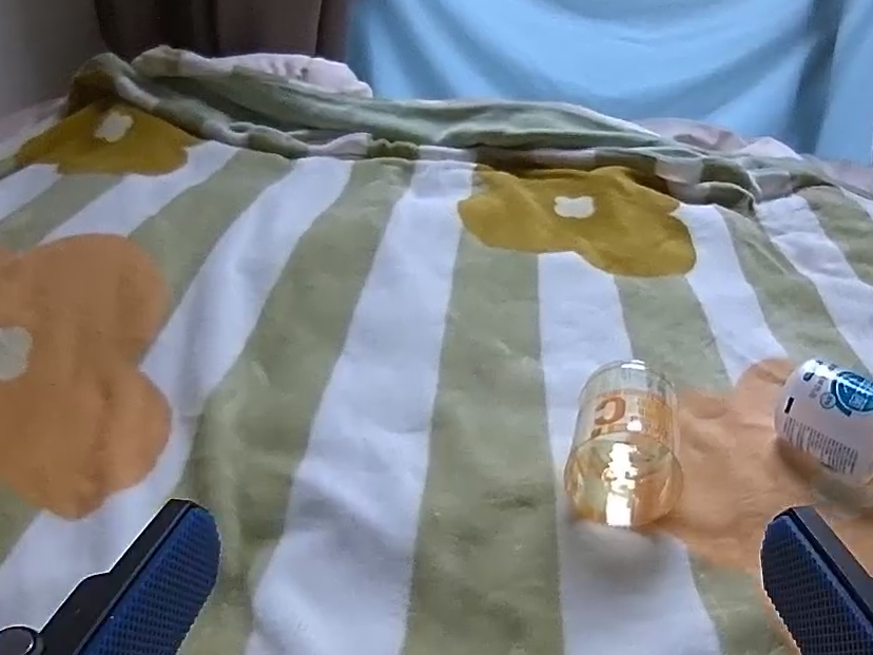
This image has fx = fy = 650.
Of two statements, 'the amber cup is left of the centre' and 'the amber cup is right of the centre', which is true, the second or the first? the second
If the amber cup were knocked straight sideways toward the farther of the photo's left and right edges, which edge would it head for, left or right? left
